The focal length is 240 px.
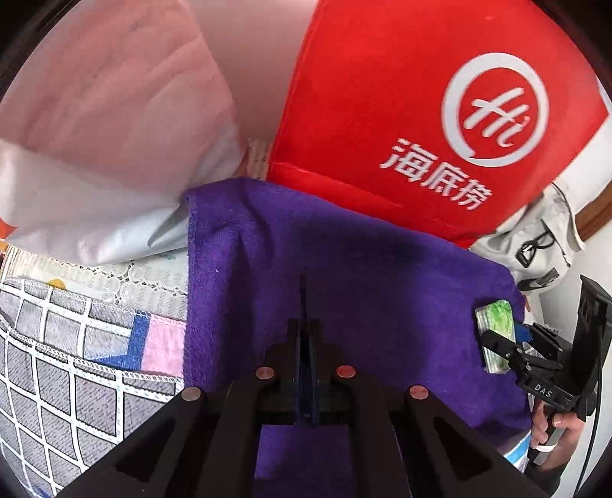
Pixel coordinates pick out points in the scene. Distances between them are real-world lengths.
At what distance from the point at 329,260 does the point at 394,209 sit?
2.55 inches

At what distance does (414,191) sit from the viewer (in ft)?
0.487

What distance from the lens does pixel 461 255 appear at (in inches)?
7.64

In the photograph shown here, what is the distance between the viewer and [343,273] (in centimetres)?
17.5

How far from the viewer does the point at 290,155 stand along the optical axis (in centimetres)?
13.7

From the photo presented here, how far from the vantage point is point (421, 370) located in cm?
16.4

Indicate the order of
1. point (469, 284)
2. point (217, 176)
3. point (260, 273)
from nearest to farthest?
point (217, 176)
point (260, 273)
point (469, 284)

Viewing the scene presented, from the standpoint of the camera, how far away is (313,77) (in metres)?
0.088

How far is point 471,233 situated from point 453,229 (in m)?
0.026

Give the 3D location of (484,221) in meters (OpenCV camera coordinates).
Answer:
(0.167, -0.041, 0.166)

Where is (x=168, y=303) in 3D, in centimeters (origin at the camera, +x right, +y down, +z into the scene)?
(-8.7, 2.4, 13.3)

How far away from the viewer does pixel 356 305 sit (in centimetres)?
17.1

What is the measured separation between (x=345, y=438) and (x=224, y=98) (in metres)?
0.218

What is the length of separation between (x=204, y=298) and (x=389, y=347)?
136 millimetres

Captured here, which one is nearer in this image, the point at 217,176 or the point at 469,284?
the point at 217,176

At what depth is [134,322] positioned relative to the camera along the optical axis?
0.392 ft

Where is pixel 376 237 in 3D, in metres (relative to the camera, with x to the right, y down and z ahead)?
(0.056, -0.022, 0.172)

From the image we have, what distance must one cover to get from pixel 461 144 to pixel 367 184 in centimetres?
7.1

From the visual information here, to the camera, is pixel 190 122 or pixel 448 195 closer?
pixel 190 122

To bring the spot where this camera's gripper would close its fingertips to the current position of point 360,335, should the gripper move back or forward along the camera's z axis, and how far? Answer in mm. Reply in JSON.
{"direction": "forward", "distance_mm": 32}

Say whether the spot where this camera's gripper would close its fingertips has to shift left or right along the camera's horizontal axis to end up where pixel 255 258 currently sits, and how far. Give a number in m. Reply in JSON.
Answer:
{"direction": "left", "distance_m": 0.029}

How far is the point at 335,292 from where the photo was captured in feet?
0.554

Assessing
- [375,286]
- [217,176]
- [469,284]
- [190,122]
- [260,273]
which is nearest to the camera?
[190,122]

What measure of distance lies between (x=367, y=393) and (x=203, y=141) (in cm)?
13.2

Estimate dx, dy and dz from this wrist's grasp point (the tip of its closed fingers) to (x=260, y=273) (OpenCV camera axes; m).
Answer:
(-0.027, -0.030, 0.019)

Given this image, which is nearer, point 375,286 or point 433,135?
point 433,135

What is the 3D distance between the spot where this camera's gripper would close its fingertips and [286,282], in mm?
39
